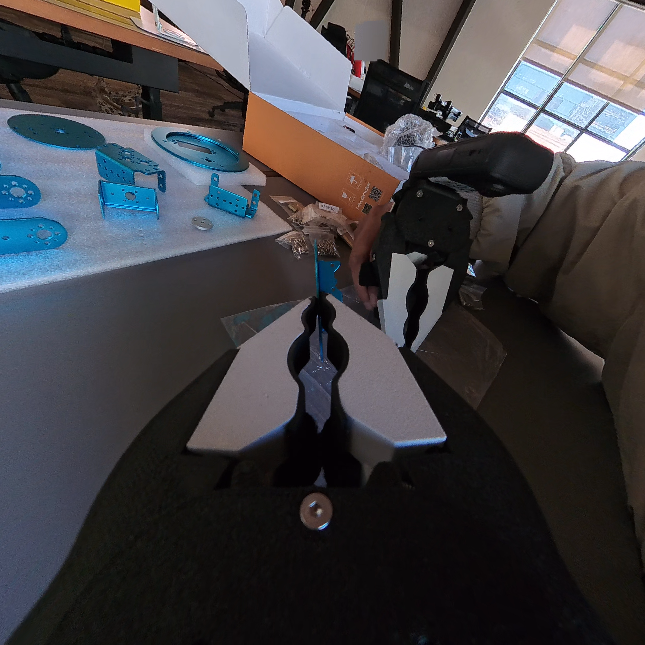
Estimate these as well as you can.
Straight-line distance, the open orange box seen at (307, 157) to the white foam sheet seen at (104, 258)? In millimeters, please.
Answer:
333 millimeters
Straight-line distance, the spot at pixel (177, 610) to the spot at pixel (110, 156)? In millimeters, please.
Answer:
355 millimeters
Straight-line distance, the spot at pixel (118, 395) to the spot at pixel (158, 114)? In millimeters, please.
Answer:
1562 millimeters
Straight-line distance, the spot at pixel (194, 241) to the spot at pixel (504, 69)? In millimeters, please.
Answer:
6778 millimeters
